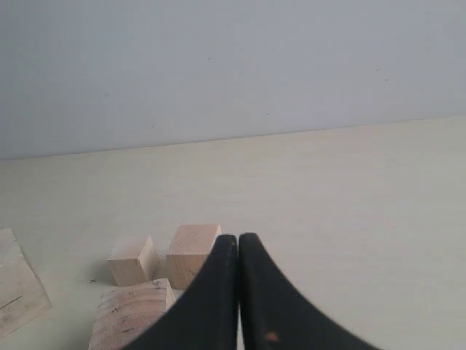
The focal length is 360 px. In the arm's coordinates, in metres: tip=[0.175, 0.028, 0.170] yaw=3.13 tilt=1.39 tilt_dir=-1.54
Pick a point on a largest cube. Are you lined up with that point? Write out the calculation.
Largest cube: at (18, 292)
Where the gripper would land if it went straight down: below the image
Error right in the image ≈ -0.249 m
Error up in the image ≈ 0.157 m
Image right, in the arm's axes = (cos(yaw), sin(yaw)) = (cos(3.13), sin(3.13)) = (-1.000, 0.012)
Image up, in the arm's axes = (-sin(yaw), cos(yaw)) = (-0.012, -1.000)
Move = error right * image right + error up * image up = -0.249 * (-1.000, 0.012) + 0.157 * (-0.012, -1.000) = (0.247, -0.160) m
New position = tip + move = (0.175, 0.028) + (0.247, -0.160) = (0.422, -0.132) m
Length of the move = sqrt(0.247^2 + (-0.160)^2) = 0.294 m
Lined up (within 0.02 m)? 0.294 >= 0.02, so no
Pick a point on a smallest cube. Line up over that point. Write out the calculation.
Smallest cube: at (132, 259)
Where the gripper would land if it went straight down: below the image
Error right in the image ≈ -0.140 m
Error up in the image ≈ 0.191 m
Image right, in the arm's axes = (cos(yaw), sin(yaw)) = (cos(3.13), sin(3.13)) = (-1.000, 0.012)
Image up, in the arm's axes = (-sin(yaw), cos(yaw)) = (-0.012, -1.000)
Move = error right * image right + error up * image up = -0.140 * (-1.000, 0.012) + 0.191 * (-0.012, -1.000) = (0.138, -0.193) m
New position = tip + move = (0.175, 0.028) + (0.138, -0.193) = (0.313, -0.165) m
Length of the move = sqrt(0.138^2 + (-0.193)^2) = 0.237 m
Already lined up (within 0.02 m)? 0.237 >= 0.02, so no
